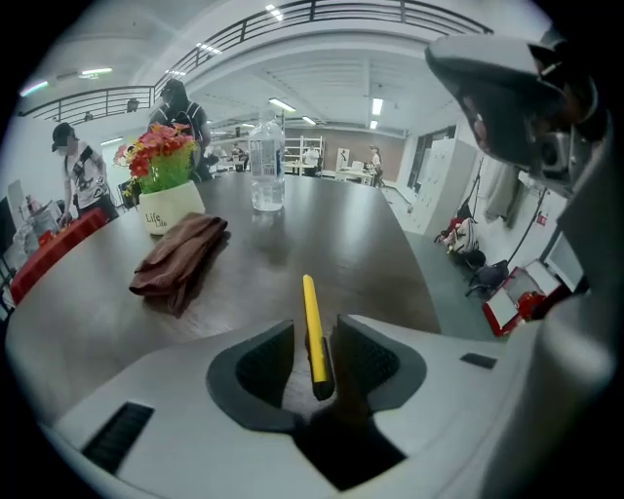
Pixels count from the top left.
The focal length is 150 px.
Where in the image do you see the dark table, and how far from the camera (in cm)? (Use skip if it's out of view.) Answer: (370, 254), 20.7 cm
